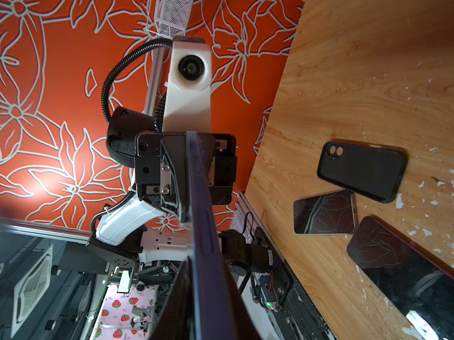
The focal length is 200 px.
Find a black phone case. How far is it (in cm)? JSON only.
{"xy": [367, 170], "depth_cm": 33.0}
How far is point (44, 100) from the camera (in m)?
0.669
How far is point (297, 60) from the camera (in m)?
0.617
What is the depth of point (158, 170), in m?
0.196
